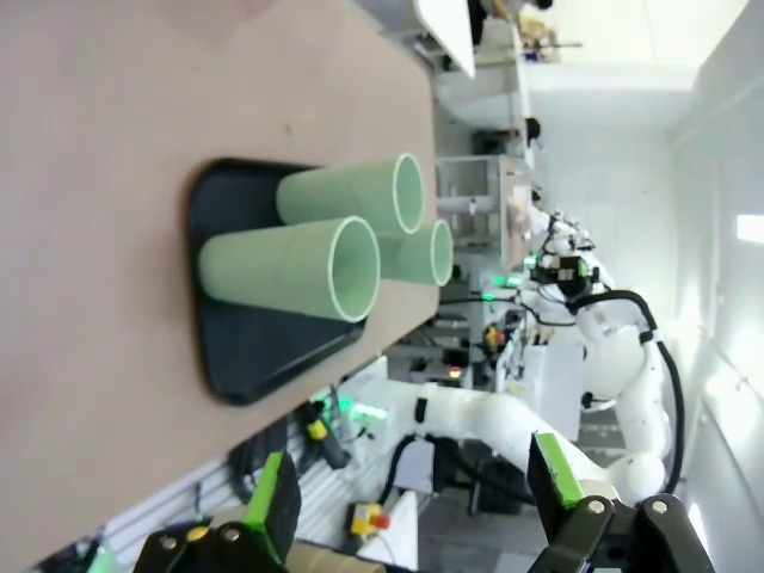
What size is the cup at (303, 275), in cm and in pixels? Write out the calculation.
Physical size ≈ 17.0 cm
Endpoints: (204, 289), (380, 265)
Size in the image = √((380 − 204)² + (289 − 265)²) = 178 px
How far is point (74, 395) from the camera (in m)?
0.275
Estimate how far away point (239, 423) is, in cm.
45.4
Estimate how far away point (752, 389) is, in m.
2.468
